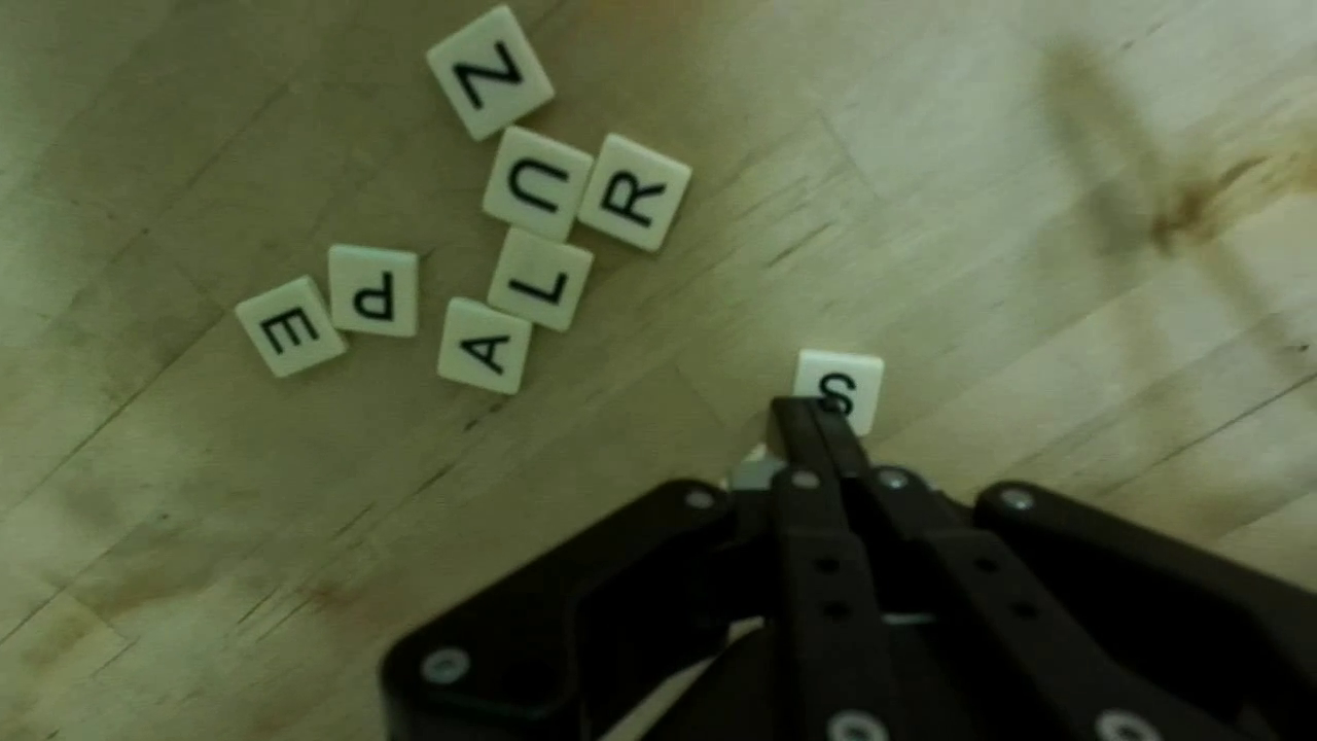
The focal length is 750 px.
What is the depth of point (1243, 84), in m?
0.14
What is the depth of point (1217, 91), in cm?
14.5
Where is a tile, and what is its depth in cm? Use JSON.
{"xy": [482, 60], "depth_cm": 14.5}
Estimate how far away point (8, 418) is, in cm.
18.7
